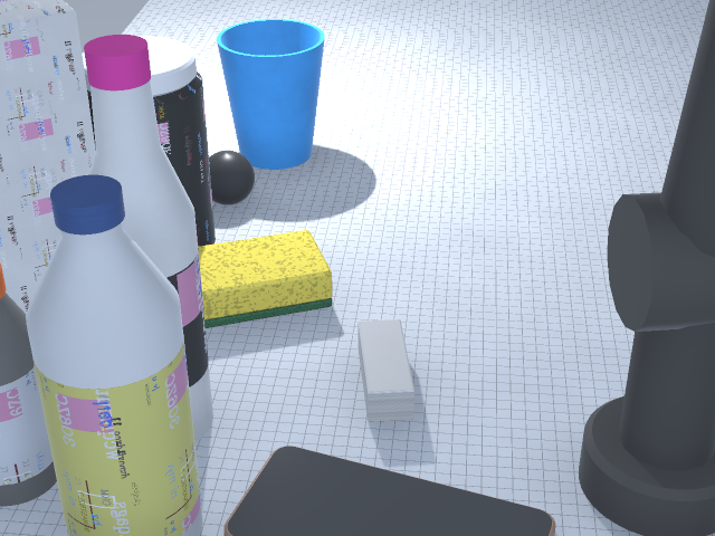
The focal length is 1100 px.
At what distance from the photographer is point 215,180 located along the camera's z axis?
2.773ft

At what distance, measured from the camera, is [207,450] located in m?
0.63

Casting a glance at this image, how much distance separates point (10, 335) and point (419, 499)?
0.23 meters

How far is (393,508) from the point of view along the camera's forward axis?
57.5 centimetres

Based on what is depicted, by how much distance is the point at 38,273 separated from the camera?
2.279 ft

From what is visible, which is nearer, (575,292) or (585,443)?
(585,443)

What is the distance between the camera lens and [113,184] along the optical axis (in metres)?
0.47

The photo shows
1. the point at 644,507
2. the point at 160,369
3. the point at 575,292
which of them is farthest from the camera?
the point at 575,292

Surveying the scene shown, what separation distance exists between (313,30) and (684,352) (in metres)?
0.50

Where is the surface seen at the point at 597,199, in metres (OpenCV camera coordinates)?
(0.191, -0.055, 0.879)

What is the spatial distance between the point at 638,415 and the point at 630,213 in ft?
0.36

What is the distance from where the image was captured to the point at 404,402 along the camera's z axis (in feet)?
2.10

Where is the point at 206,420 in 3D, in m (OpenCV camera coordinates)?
(-0.087, 0.088, 0.635)

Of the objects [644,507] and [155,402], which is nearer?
[155,402]

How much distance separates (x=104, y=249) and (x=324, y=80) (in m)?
0.64

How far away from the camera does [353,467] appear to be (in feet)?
1.98

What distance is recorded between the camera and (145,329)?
481 millimetres

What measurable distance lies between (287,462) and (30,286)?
0.701 feet

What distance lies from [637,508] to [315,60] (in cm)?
46.9

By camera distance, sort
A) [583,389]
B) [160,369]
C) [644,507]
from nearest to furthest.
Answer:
[160,369], [644,507], [583,389]

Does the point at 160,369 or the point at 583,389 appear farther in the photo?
the point at 583,389

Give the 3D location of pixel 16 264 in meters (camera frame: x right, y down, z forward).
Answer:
(-0.212, -0.002, 0.684)

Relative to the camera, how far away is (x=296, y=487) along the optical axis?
58.9 centimetres
